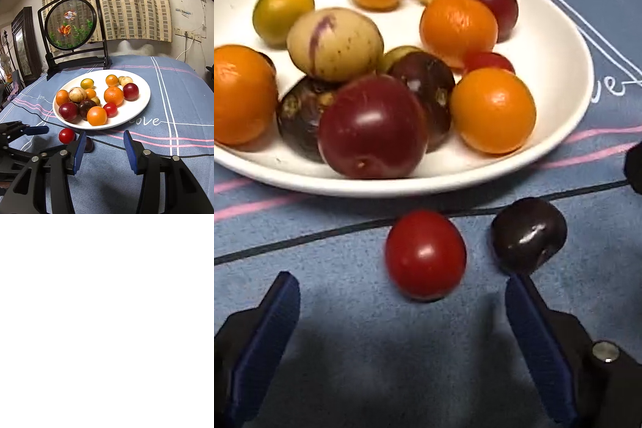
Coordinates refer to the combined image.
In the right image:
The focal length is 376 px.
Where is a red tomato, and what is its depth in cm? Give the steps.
Location: (426, 254)
Opposite edges: (403, 216), (446, 295)
Size in the image = sqrt((446 - 403)^2 + (295 - 216)^2) = 90 px
Actual size: about 3.3 cm
Distance = focal length * actual size / size in the image = 376 * 3.3 / 90 = 13.8 cm
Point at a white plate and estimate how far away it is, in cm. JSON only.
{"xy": [560, 36], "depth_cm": 21.7}
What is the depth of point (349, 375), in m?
0.120
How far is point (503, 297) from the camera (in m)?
0.140
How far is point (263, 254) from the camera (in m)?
0.146
